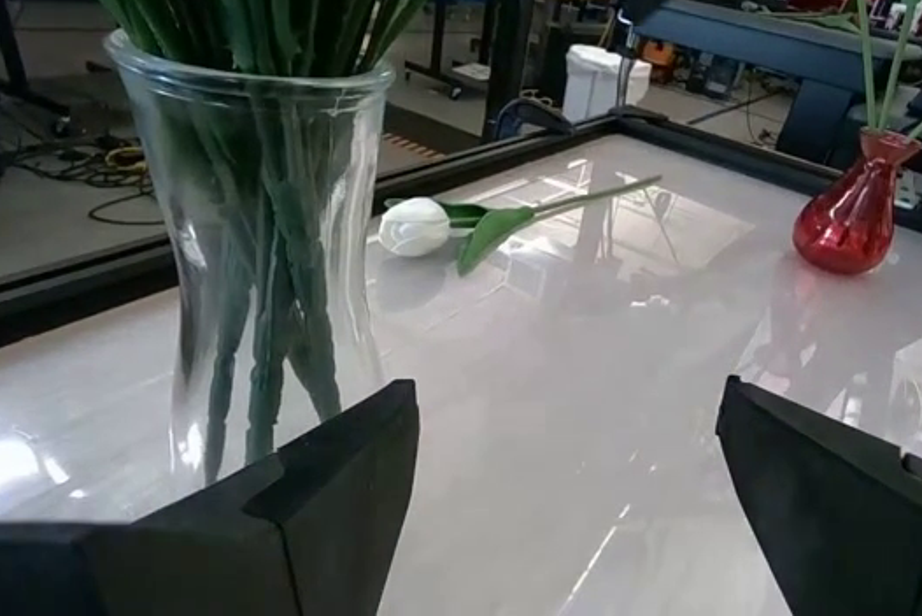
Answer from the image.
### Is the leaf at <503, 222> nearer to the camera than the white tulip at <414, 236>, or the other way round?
white tulip

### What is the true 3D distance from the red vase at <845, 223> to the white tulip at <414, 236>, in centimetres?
31.4

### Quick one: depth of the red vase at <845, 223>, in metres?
0.416

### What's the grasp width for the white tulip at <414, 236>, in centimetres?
4.1

